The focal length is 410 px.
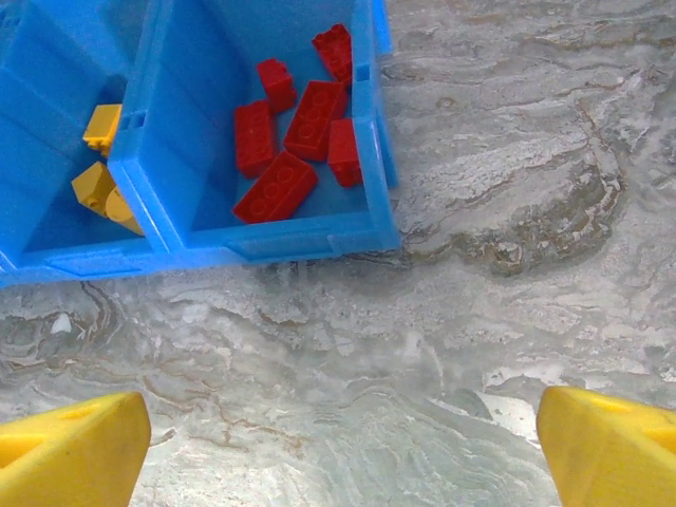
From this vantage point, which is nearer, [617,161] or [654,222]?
[654,222]

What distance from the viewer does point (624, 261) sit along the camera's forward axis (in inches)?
9.95

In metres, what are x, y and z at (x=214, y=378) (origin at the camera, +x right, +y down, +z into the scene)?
(-0.091, 0.091, 0.299)

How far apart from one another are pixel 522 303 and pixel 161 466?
269 mm

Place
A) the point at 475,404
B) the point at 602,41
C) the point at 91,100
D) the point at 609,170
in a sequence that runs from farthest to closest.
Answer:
the point at 91,100, the point at 602,41, the point at 609,170, the point at 475,404

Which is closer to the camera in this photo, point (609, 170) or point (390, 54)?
point (609, 170)

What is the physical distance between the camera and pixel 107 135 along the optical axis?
1.240 ft

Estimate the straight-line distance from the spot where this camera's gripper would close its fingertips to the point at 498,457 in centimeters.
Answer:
18.5

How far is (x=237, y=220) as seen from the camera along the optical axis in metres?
0.340

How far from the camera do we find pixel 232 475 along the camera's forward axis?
27.1 centimetres

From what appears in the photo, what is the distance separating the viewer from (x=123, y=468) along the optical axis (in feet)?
0.276

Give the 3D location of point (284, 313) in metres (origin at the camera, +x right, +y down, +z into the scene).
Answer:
(-0.040, 0.043, 0.303)

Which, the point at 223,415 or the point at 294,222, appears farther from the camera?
the point at 223,415

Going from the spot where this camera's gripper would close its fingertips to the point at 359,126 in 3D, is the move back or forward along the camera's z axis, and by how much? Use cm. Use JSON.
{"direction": "forward", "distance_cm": 11.6}

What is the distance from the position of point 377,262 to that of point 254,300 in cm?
9.8

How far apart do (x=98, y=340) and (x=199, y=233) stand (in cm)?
14.9

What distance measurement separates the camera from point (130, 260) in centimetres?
29.7

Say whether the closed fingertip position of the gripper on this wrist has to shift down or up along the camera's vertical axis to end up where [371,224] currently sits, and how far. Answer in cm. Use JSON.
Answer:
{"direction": "up", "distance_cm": 5.3}

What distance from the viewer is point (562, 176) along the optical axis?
0.928ft

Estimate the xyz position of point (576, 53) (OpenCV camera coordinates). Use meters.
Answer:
(0.183, -0.155, 0.315)

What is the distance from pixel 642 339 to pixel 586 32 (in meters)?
0.239

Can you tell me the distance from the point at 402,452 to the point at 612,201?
21.0cm

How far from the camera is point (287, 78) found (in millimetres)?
349

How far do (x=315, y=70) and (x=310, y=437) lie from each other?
0.309 m

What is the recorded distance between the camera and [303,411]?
0.273m

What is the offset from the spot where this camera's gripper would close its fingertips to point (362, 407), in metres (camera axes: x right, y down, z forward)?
(0.014, 0.063, 0.171)

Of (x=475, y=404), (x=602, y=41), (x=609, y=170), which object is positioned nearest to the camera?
(x=475, y=404)
